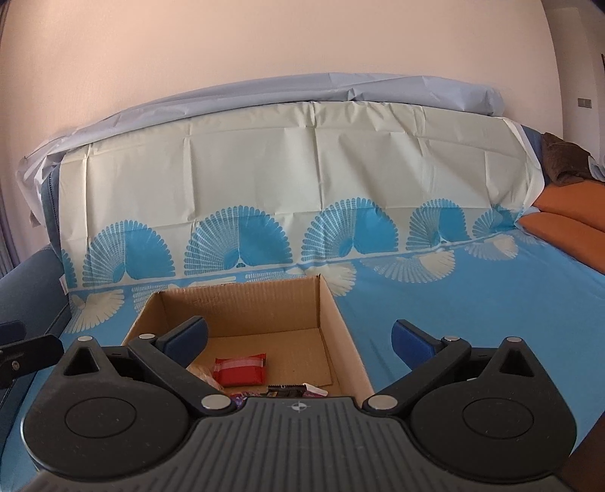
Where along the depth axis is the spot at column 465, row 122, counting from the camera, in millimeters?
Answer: 772 millimeters
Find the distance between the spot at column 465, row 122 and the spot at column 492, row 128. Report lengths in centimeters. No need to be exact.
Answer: 16 centimeters
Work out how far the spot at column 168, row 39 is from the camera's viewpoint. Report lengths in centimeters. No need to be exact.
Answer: 63 centimeters
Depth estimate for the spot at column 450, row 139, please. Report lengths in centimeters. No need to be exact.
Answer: 76 centimeters
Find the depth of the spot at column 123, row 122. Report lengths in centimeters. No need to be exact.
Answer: 59 centimeters
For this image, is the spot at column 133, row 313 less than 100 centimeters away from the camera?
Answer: yes
